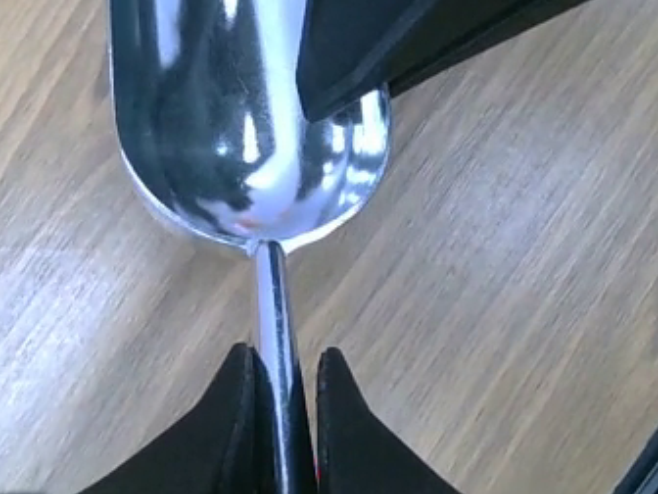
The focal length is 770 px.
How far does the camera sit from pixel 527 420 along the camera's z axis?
219 millimetres

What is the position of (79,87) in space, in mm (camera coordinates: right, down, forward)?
(-67, -42, 205)

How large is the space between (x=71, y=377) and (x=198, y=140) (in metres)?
0.08

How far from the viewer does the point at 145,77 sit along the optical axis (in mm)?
174

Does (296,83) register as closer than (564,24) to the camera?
Yes

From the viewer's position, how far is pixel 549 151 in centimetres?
22.0

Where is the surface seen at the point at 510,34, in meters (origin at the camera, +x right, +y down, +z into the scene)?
(0.037, -0.043, 0.157)

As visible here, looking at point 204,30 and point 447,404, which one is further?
point 447,404

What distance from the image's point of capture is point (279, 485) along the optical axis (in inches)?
4.37

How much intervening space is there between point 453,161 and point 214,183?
80 millimetres

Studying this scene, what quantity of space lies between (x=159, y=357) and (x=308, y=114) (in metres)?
0.08

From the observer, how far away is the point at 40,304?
0.20m

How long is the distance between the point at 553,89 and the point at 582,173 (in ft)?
0.08

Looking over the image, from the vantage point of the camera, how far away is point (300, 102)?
0.17 metres

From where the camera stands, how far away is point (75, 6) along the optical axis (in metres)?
0.20

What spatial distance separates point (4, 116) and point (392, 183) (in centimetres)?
10.5

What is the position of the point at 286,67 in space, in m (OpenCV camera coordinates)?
(-0.009, -0.040, 0.172)

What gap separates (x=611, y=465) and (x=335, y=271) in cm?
10.0

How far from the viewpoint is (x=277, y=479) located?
0.11m

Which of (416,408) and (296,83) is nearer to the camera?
(296,83)

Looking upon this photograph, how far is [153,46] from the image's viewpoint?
17.5cm
